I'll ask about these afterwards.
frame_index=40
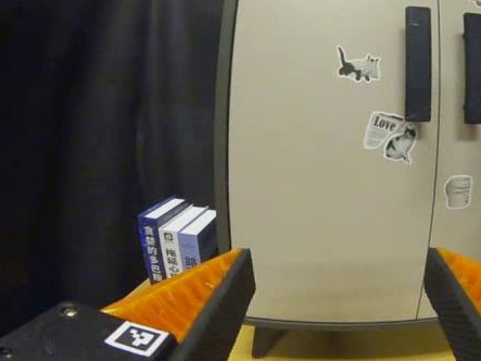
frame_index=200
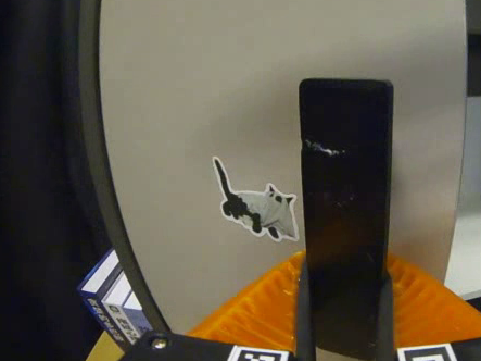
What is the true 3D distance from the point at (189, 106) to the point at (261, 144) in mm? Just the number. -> 36
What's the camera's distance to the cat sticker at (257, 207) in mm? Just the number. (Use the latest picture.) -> 159
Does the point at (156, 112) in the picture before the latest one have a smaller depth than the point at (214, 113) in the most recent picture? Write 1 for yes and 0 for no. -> 0
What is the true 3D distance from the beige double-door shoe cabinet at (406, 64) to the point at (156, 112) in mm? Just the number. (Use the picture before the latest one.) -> 692
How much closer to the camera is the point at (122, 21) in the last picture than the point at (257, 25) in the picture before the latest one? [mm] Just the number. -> 220
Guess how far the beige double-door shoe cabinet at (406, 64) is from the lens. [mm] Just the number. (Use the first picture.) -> 302
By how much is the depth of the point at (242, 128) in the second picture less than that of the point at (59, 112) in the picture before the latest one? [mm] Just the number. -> 469
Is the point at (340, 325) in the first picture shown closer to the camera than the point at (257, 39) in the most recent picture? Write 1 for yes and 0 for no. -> 0
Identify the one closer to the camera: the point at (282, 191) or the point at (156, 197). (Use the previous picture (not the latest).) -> point at (282, 191)
